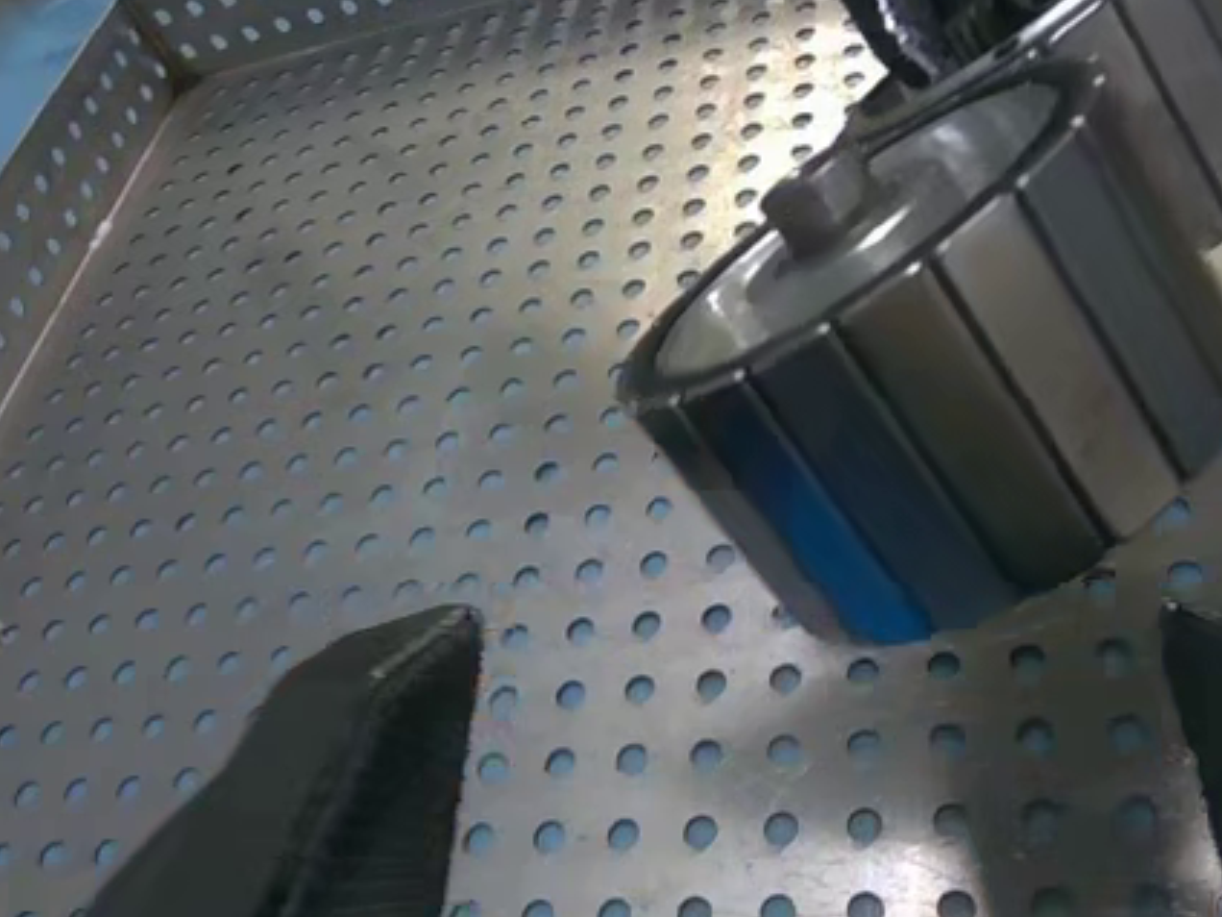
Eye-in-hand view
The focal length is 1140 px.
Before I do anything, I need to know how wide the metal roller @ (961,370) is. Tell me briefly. Edge to edge, the metal roller @ (961,370) spans 3.4 centimeters.
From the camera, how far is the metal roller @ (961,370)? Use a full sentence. Judging by eye, the metal roller @ (961,370) is 6.7 centimeters from the camera.
